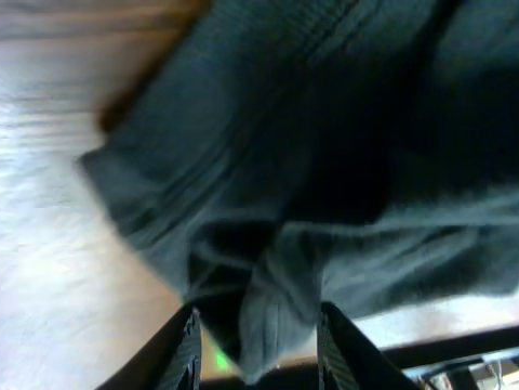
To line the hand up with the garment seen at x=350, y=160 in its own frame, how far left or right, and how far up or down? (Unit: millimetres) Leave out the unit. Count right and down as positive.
[26, -37]
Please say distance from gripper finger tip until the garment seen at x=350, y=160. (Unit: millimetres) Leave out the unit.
51
